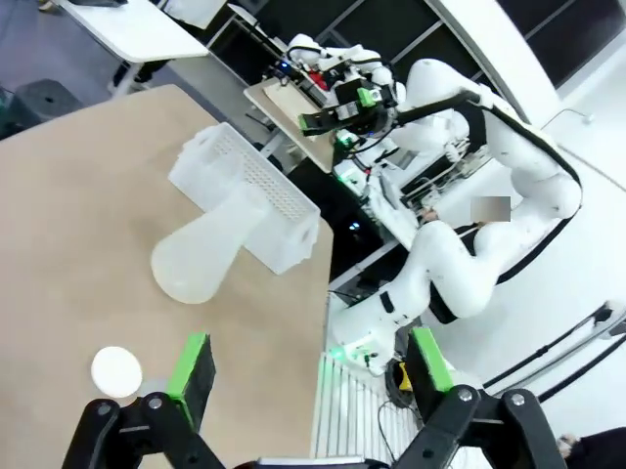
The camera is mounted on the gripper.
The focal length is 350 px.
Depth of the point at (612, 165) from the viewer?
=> ~2.49 m
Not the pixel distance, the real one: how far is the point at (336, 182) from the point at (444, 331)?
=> ~2.02 m
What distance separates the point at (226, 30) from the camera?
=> ~3.82 m
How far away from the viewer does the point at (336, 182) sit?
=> ~1.88 m
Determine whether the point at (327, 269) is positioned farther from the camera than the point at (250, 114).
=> No
